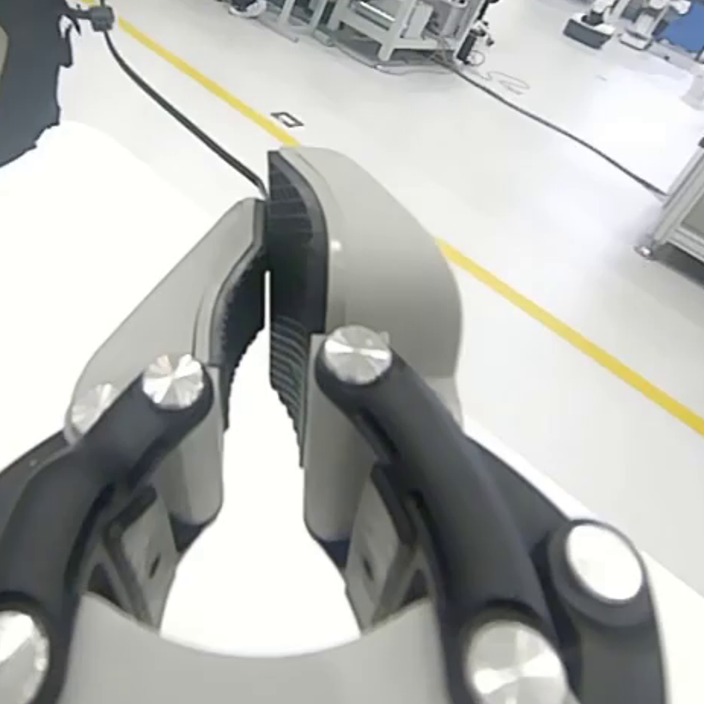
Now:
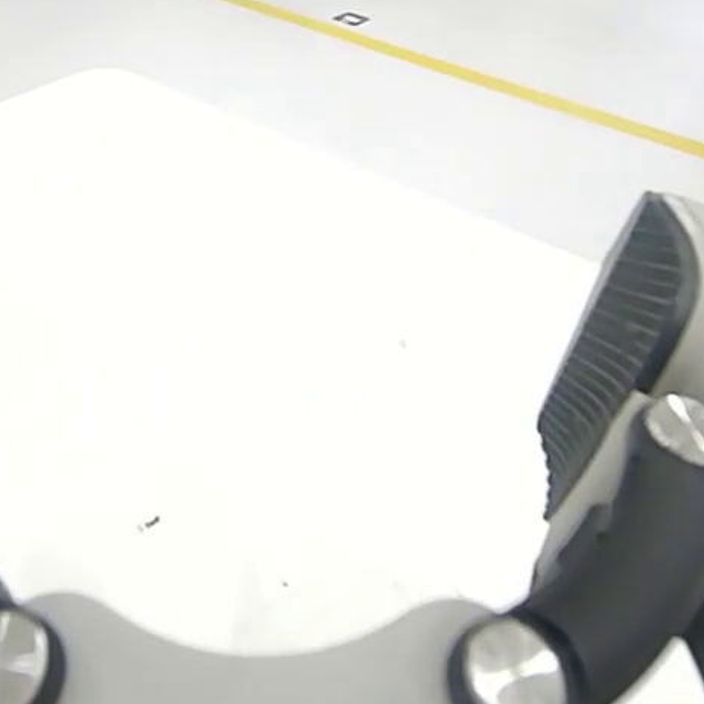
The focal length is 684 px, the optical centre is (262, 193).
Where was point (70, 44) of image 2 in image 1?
hidden
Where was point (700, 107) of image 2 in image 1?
[570, 291]
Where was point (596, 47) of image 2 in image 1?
[495, 211]
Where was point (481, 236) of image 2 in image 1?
hidden
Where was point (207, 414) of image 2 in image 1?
hidden
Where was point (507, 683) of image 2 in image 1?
on the gripper
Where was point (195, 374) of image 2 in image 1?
hidden
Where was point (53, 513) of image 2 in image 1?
out of view
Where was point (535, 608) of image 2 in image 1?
on the gripper
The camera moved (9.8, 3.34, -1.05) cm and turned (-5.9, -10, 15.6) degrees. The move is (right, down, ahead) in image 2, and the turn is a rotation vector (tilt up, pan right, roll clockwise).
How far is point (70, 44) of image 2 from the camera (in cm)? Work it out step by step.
In image 1: hidden, so can't triangulate
Estimated depth ≈ 256.4 cm
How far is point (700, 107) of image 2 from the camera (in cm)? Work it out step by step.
In image 1: (570, 291)
Lens distortion: small
Corrected for the turn = (570, 291) rotated by (5.9, 10, -15.6) degrees = (732, 115)
Disparity in x = 732 − 700 = 32 px
Pixels from centre = 732 − 262 = 470 px
Depth = (focal length × move right − pixels from centre × move ahead) ÷ disparity = (684 × 9.8 − 470 × (-1.05)) ÷ 32 = (6703.2 − (-493.5)) ÷ 32 = 7196.7 ÷ 32 = 224.9 cm
